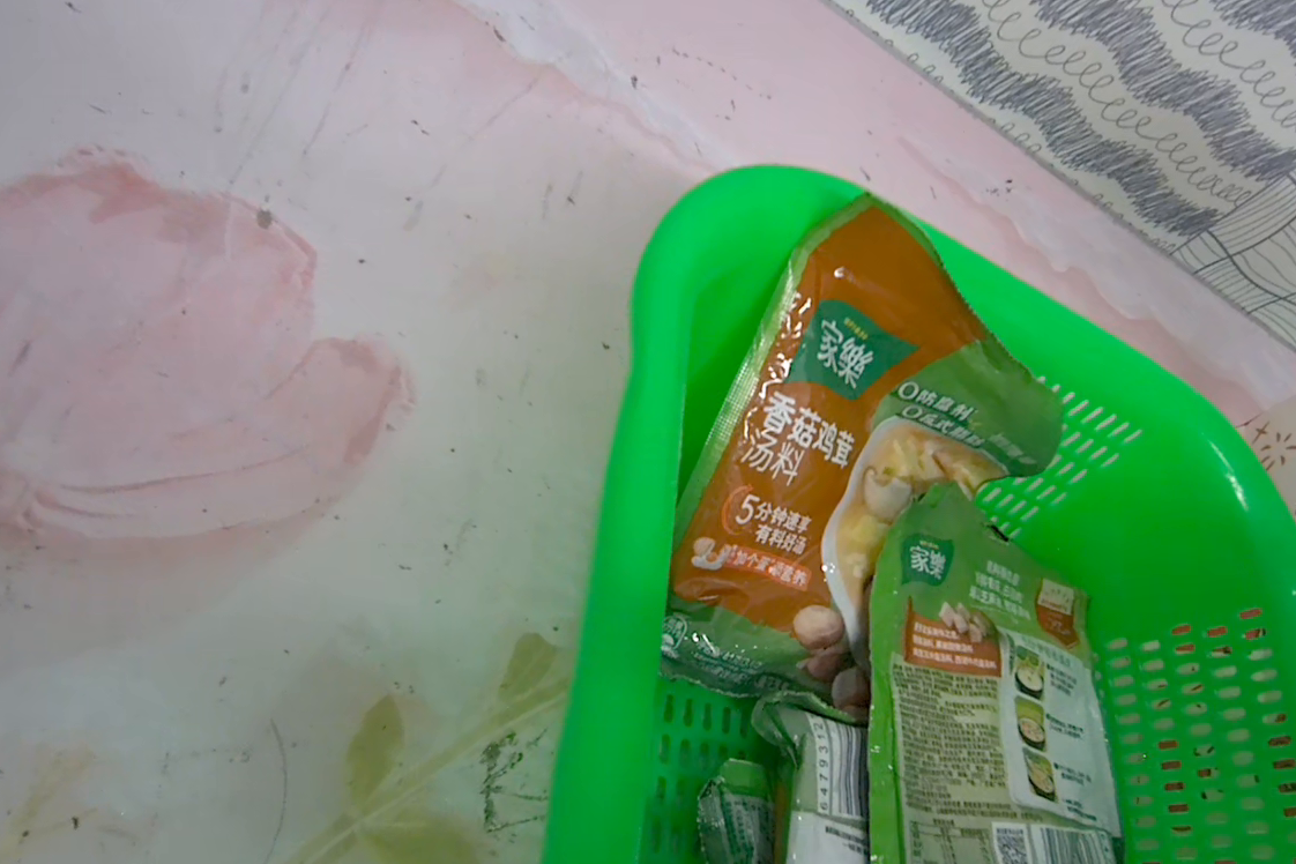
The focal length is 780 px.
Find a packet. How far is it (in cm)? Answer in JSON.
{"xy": [881, 400], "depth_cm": 26.2}
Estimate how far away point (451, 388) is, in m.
0.244
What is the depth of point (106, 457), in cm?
19.2
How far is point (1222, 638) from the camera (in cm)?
28.6
